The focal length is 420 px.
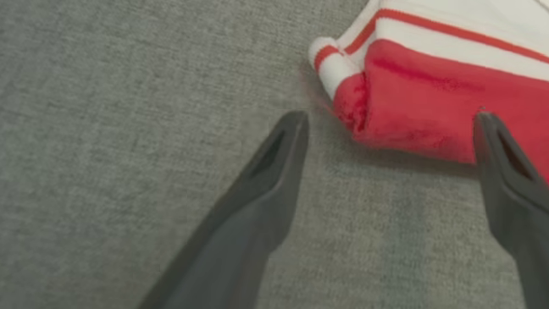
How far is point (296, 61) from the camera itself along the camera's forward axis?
0.431ft

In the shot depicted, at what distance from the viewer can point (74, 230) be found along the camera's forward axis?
11.0 cm

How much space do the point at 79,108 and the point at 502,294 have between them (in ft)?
0.425

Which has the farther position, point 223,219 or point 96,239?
point 96,239

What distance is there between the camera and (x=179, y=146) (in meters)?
0.119

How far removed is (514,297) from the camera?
0.117 metres

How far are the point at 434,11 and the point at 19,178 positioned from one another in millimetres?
127

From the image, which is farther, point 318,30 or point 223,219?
point 318,30

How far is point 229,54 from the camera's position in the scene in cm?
12.9

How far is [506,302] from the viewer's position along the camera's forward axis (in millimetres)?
117

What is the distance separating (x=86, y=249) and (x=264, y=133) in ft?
0.164

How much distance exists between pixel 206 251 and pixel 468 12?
4.87 inches

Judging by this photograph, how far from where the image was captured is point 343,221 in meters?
0.119

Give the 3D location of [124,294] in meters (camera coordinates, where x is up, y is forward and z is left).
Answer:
(-0.031, 0.108, 0.033)

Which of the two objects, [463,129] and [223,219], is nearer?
[223,219]

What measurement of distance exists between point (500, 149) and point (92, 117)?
0.333 feet

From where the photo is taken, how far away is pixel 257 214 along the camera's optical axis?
8.2 centimetres

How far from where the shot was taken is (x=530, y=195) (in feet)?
0.237

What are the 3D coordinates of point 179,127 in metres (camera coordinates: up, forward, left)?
(0.008, 0.120, 0.025)

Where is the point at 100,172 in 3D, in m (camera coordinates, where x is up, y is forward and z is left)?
(-0.004, 0.114, 0.042)
